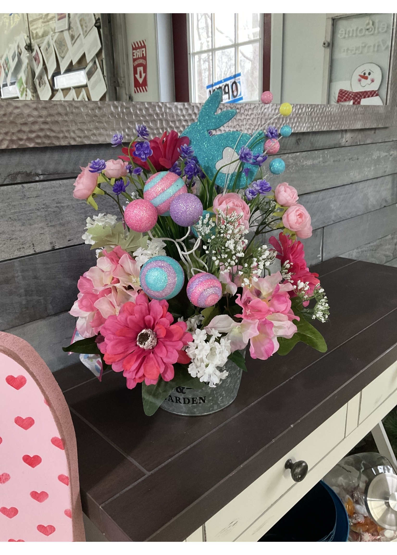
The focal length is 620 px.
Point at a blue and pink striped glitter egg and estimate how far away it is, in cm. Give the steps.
Pixel: (163, 190)
Edge pixels: (154, 206), (174, 173)
Size in the image = √((174 − 154)² + (206 − 173)²) = 39 px
True size ≈ 5.0 cm
Depth = focal length × true size ÷ size in the image = 620 × 5.0 ÷ 39 = 79.5 cm
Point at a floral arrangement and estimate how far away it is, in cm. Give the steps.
Pixel: (193, 257)
Edge pixels: (151, 413), (217, 91)
Size in the image = √((217 − 151)² + (413 − 91)²) = 329 px
True size ≈ 46.0 cm
Depth = focal length × true size ÷ size in the image = 620 × 46.0 ÷ 329 = 86.7 cm
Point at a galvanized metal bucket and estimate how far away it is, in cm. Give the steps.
Pixel: (204, 395)
Edge pixels: (164, 409), (240, 378)
Size in the image = √((240 − 164)² + (409 − 378)²) = 82 px
True size ≈ 12.6 cm
Depth = focal length × true size ÷ size in the image = 620 × 12.6 ÷ 82 = 95.3 cm
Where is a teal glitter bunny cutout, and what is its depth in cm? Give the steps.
Pixel: (222, 144)
Edge pixels: (202, 106), (245, 186)
Size in the image = √((245 − 202)² + (186 − 106)²) = 91 px
True size ≈ 12.8 cm
Depth = focal length × true size ÷ size in the image = 620 × 12.8 ÷ 91 = 87.2 cm
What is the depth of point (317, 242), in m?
1.724
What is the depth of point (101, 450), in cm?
90.3
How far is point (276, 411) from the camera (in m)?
0.973
